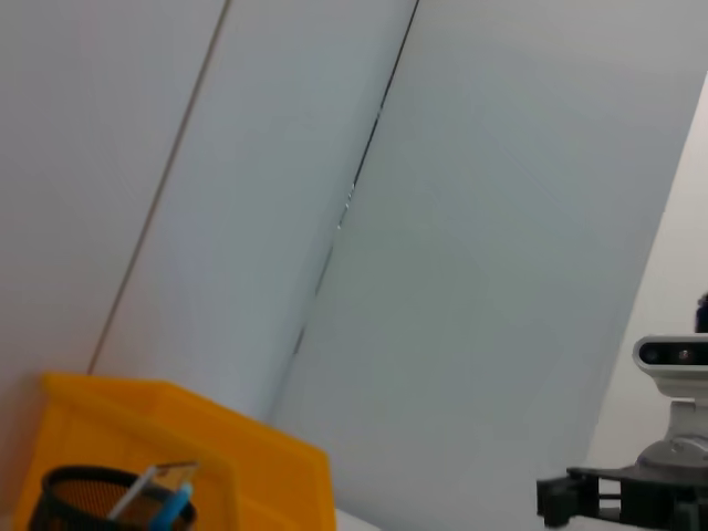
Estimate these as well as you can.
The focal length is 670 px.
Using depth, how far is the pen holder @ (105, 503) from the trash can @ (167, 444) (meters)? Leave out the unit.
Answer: 0.069
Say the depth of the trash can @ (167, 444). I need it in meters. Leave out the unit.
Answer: 0.459
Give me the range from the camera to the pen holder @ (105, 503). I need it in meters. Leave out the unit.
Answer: 0.394
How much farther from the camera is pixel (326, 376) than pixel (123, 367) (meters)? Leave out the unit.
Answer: 0.334
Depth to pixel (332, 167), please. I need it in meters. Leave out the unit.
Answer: 0.888
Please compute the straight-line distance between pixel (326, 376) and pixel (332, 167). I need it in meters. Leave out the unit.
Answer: 0.295
